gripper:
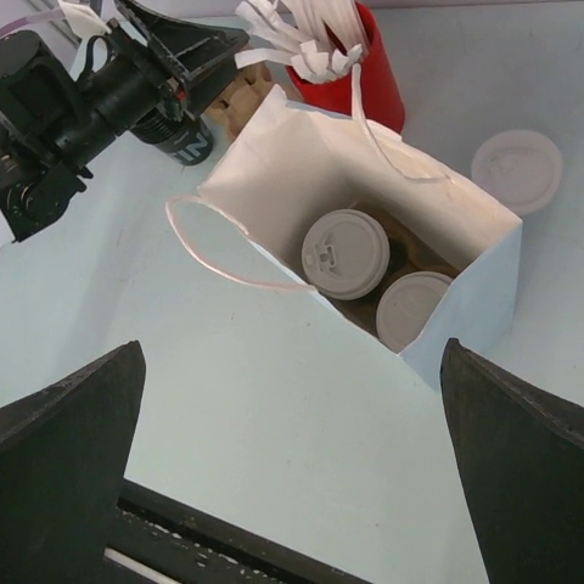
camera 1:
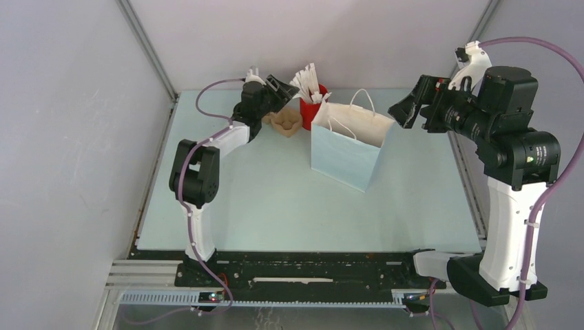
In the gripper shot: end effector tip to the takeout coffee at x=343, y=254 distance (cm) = 38.2
